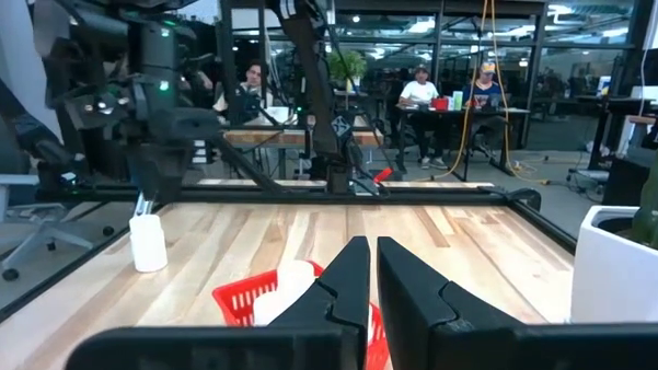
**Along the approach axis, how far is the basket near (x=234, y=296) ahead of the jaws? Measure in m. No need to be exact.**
I'd say 0.19 metres.

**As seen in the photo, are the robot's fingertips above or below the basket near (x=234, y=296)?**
The robot's fingertips appear above the basket near (x=234, y=296) in the photo.

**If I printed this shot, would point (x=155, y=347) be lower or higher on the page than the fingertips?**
Point (x=155, y=347) is lower in the shot.

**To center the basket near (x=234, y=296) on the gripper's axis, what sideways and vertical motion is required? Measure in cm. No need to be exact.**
Go 12 centimetres to the left and 16 centimetres down.

